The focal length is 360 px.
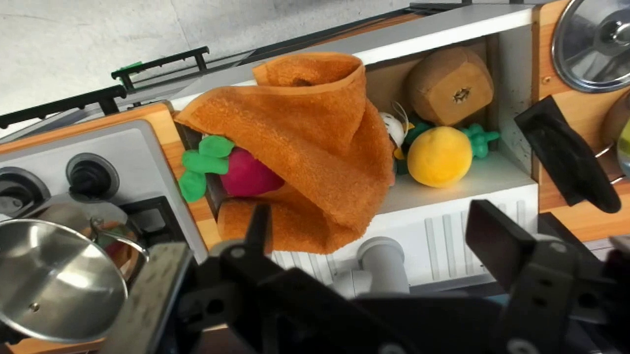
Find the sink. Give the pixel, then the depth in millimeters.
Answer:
(517, 88), 340 millimeters

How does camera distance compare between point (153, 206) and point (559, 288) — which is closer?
point (559, 288)

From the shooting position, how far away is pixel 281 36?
0.89m

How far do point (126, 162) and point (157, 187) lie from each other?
0.04 metres

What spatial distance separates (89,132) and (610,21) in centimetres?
44.0

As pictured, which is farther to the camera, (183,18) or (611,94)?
(183,18)

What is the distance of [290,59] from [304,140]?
7.7 centimetres

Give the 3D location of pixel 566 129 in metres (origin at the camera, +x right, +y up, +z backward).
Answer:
(0.202, 0.039, -0.292)

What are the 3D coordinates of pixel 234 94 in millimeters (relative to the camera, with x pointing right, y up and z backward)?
(-73, 76, -329)

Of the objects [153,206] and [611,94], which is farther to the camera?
[153,206]

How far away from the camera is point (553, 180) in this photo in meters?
0.33

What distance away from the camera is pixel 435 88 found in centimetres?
35.5

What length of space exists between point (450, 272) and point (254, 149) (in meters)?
0.25

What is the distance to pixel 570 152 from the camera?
29.7 centimetres

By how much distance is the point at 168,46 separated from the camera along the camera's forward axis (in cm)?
91.1

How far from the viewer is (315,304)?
0.266 ft

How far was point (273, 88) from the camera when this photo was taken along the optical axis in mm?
330

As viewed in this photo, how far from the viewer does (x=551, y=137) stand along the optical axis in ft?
1.00
